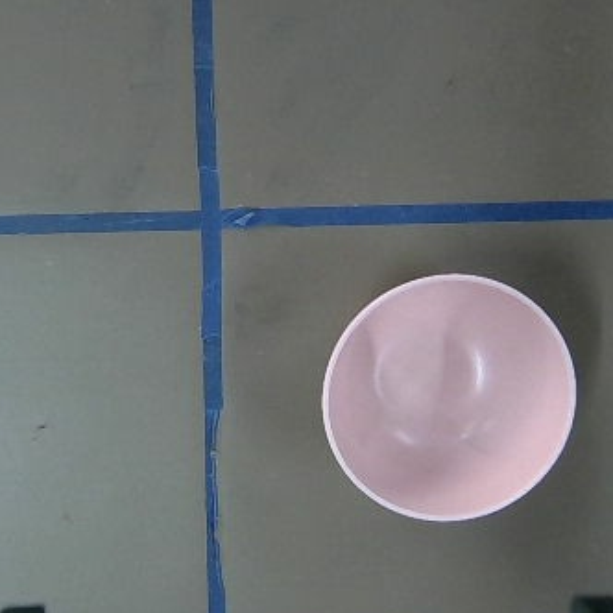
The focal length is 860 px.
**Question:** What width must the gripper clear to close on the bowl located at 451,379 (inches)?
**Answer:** Around 4.6 in across.

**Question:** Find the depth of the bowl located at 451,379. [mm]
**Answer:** I'd say 447 mm.

